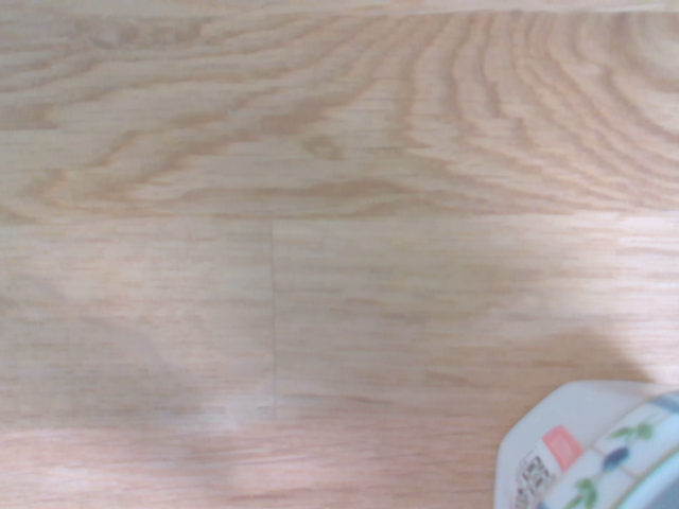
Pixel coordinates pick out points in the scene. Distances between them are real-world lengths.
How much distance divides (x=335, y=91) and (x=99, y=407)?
4.08 inches

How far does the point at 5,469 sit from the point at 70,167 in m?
0.08

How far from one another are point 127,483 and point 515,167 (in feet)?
0.43

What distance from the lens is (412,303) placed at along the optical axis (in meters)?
0.17

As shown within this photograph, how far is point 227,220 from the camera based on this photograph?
16.9 cm

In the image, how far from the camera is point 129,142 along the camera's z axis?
0.551 ft

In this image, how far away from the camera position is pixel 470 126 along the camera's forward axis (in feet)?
0.56

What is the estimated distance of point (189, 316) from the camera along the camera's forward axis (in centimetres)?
17.0

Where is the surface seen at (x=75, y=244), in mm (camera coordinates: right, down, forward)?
(-69, -1, 168)

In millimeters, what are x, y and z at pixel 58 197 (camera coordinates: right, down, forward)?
(-73, -13, 168)

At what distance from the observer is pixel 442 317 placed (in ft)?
0.56

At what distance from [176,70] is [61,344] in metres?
0.08

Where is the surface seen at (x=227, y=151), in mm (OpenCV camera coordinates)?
(-30, -26, 169)

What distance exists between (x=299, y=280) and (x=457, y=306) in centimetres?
4.3

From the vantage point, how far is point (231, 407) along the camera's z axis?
0.17 metres

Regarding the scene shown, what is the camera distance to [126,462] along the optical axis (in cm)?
17.1

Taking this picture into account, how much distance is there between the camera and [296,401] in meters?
0.17
